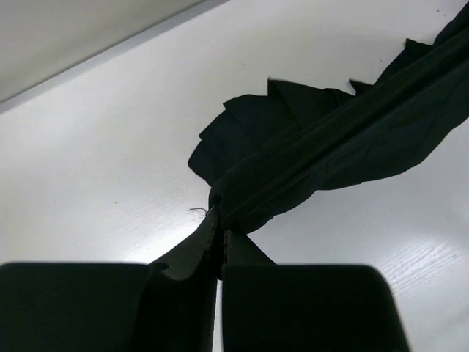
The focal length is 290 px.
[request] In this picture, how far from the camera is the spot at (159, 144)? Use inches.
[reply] 16.7 inches
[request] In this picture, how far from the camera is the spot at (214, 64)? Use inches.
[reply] 17.3 inches
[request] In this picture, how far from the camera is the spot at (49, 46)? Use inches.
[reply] 15.5 inches
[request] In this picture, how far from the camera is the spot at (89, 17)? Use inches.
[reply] 15.1 inches
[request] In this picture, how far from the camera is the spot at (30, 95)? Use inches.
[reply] 17.1 inches
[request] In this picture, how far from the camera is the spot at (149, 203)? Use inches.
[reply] 16.3 inches
